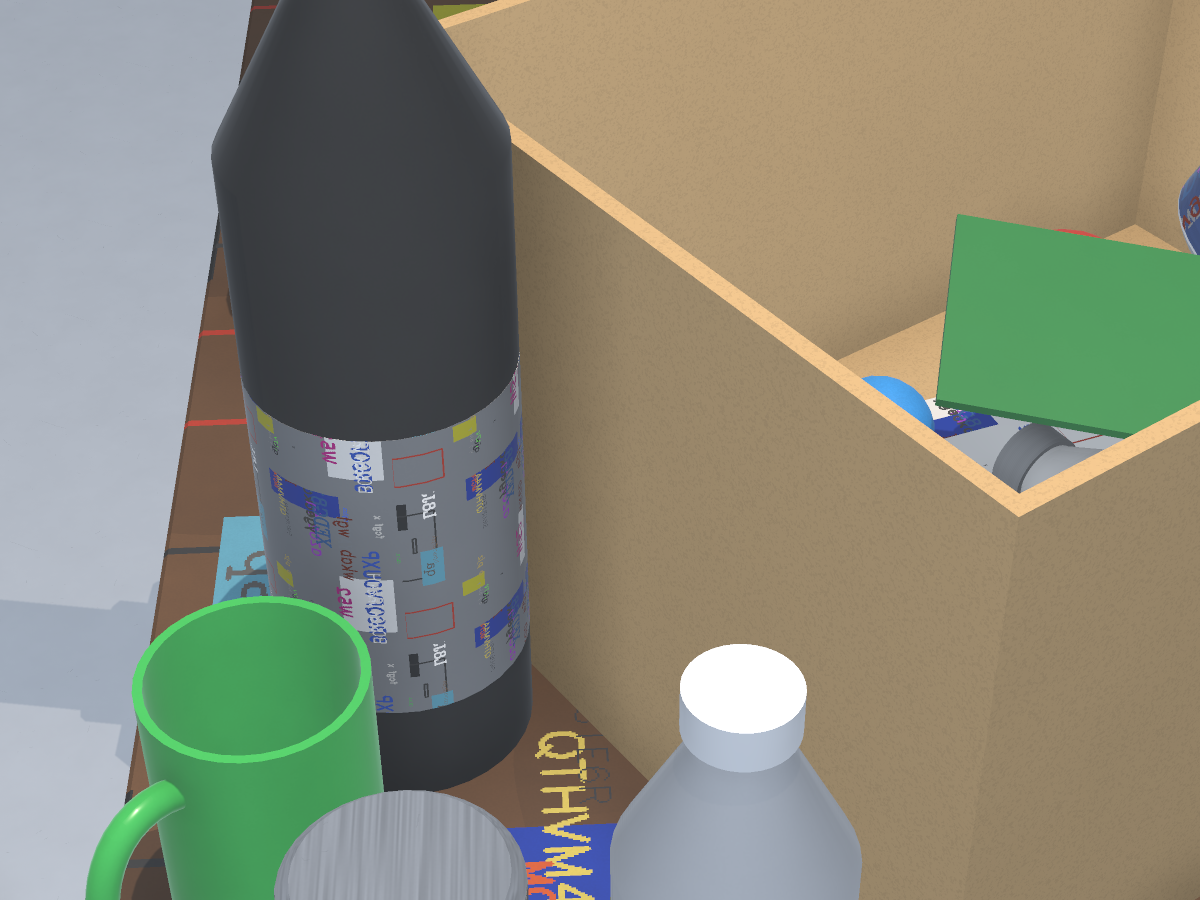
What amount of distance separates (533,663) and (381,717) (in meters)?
0.088

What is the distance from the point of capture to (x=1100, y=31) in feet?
3.076

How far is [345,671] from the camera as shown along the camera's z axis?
67.5 centimetres

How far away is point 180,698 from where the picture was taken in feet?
2.221

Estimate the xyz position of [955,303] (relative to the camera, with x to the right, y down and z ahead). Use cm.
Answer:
(12.2, -5.0, 75.1)

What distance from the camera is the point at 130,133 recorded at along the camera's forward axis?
2733 millimetres

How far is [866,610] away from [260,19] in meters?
0.714

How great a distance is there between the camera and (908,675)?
59.5cm

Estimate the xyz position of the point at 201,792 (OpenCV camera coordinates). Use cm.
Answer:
(-11.5, 9.8, 63.0)

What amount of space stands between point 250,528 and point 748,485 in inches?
11.80

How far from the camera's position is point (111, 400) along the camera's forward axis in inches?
90.57

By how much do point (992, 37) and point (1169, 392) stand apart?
22.5cm

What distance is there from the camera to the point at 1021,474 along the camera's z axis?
2.601 ft

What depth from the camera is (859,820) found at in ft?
2.124

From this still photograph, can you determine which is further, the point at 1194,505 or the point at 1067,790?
the point at 1067,790

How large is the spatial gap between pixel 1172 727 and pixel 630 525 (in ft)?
0.582

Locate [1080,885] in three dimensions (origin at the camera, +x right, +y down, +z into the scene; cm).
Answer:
(14.4, 13.1, 65.7)

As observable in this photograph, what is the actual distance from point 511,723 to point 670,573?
0.108 meters

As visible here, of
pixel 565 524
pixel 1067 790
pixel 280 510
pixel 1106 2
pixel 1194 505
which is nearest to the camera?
pixel 1194 505

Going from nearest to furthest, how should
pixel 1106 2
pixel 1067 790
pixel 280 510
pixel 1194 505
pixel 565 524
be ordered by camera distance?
1. pixel 1194 505
2. pixel 1067 790
3. pixel 280 510
4. pixel 565 524
5. pixel 1106 2

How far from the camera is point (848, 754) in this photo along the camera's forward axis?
63.8cm

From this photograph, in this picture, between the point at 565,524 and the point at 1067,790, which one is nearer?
the point at 1067,790
